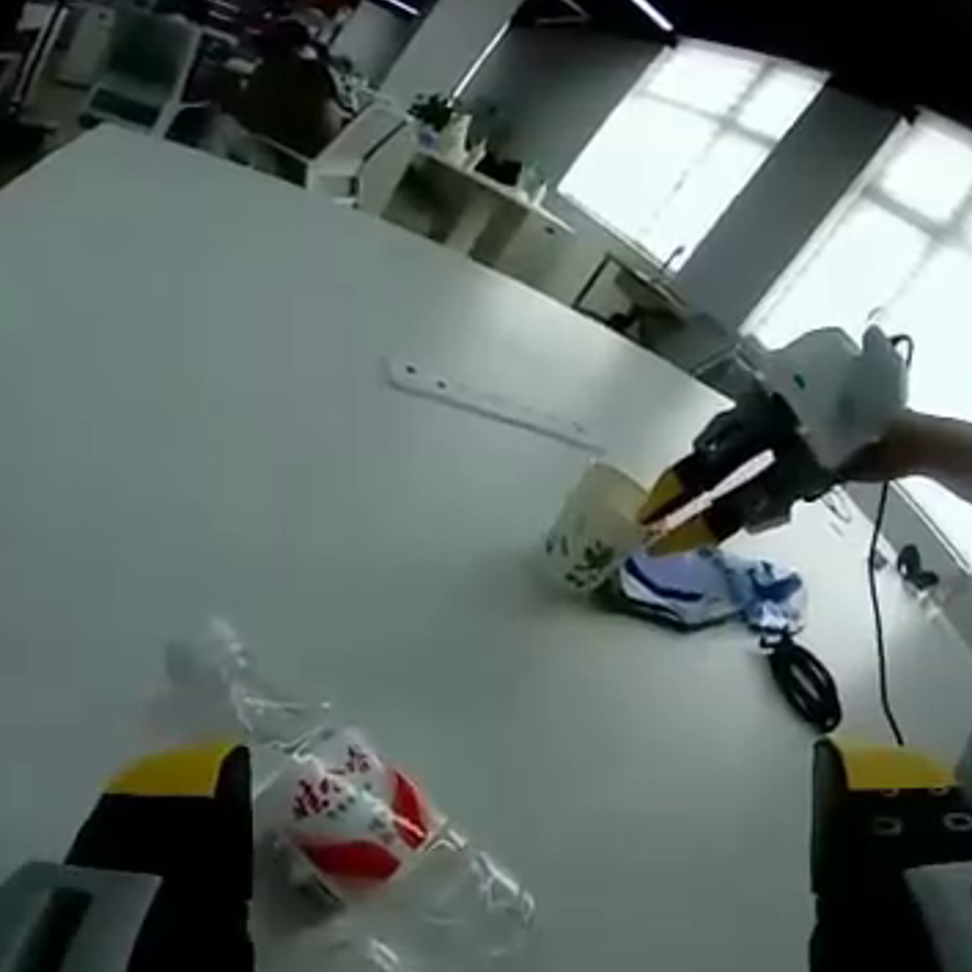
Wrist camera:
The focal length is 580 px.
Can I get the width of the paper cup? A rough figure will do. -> About 6 cm, judging by the image.
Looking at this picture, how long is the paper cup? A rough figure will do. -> It's about 9 cm long.
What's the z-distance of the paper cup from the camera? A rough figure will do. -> About 39 cm from the camera.
